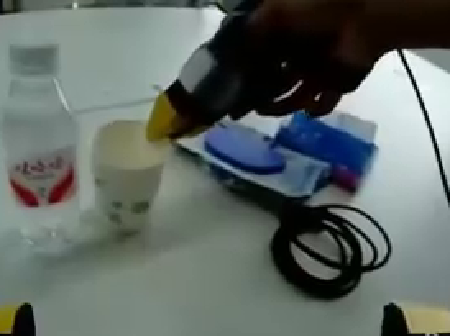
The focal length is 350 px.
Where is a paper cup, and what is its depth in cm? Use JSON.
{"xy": [127, 161], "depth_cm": 26.5}
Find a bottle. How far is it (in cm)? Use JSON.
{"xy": [38, 125], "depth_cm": 19.5}
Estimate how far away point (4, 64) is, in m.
0.544
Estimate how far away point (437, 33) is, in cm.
17.9
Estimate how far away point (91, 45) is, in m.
0.670
